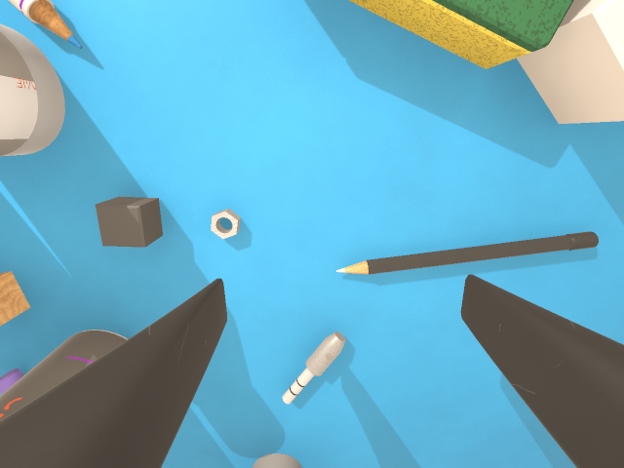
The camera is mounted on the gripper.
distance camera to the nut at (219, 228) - 15.6 cm
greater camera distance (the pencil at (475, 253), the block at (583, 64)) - the pencil
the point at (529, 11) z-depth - 10.1 cm
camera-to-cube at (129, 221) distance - 13.8 cm
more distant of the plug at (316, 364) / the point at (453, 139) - the plug at (316, 364)
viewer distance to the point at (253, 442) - 20.7 cm
